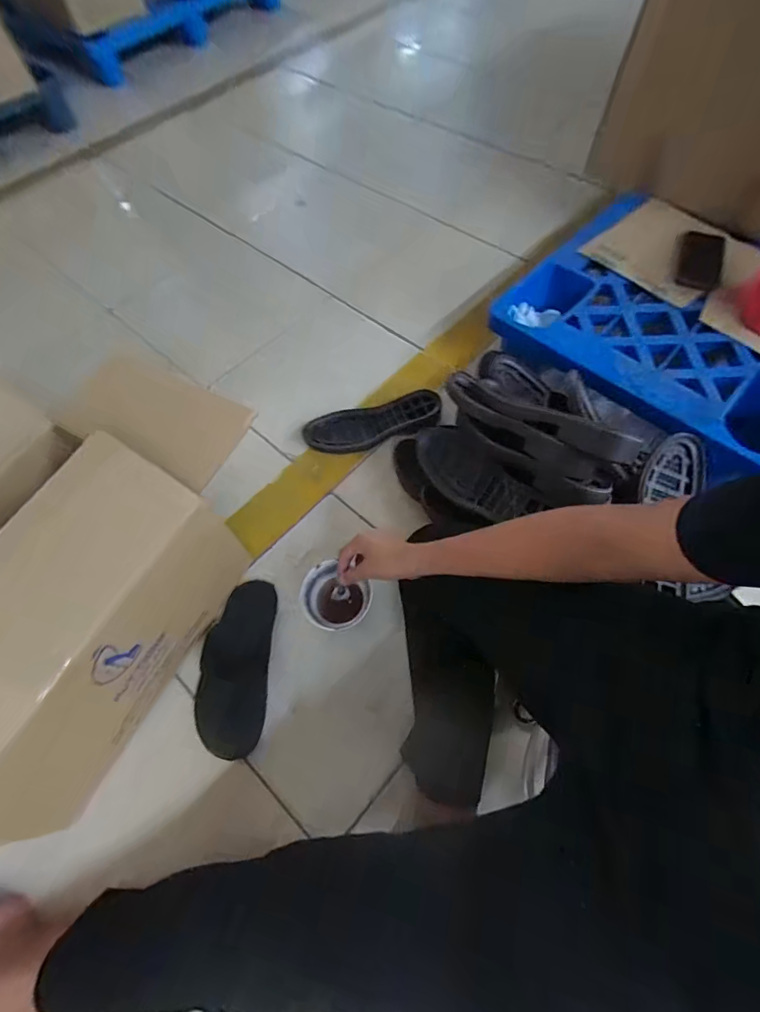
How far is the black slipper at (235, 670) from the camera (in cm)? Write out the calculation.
Opposite edges: (244, 582), (225, 761)
True span across the view ≈ 28.3 cm
Apparent span = √((244 − 225)² + (761 − 582)²) = 180 px
Focal length ≈ 450 px
Depth = focal length × true span / apparent span = 450 × 28.3 / 180 = 70.8 cm
